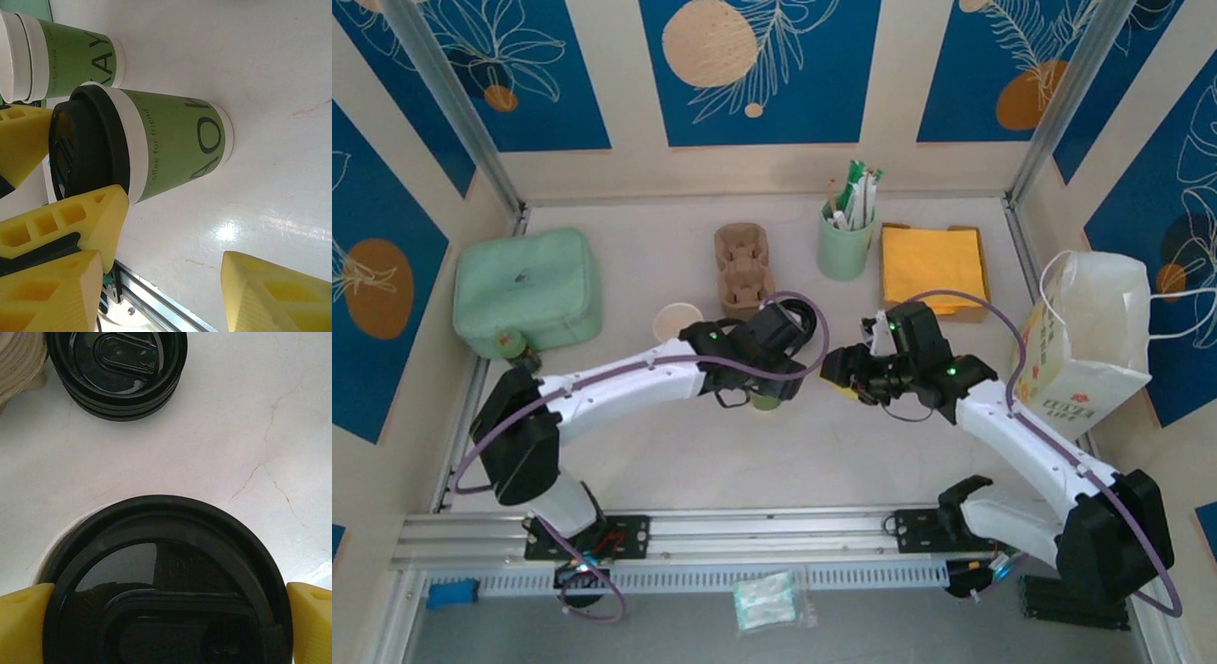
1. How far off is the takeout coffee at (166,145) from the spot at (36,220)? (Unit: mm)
84
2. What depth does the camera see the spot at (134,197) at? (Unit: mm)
157
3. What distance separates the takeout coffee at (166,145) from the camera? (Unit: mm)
164
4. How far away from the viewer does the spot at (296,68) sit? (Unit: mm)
177
